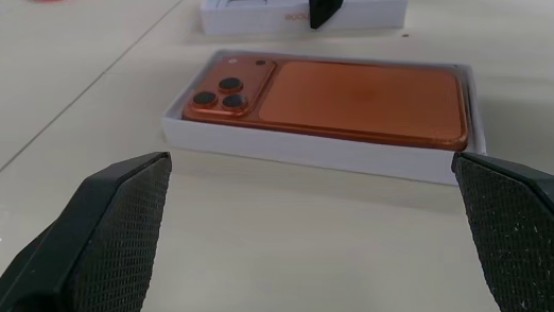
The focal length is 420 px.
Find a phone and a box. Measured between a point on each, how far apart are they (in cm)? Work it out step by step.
Phone: pixel (374, 103), depth ~ 23.7 cm
Box: pixel (428, 165), depth ~ 21.3 cm
Offset in the image plane ~ 3.9 cm
Depth offset = 23.7 - 21.3 = 2.4 cm
Straight-line distance = sqrt(offset in the image plane**2 + depth offset**2) = sqrt(3.9**2 + 2.4**2) = 4.6 cm
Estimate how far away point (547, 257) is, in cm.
6.8
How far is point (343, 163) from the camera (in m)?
0.23
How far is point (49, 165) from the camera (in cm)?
25.2
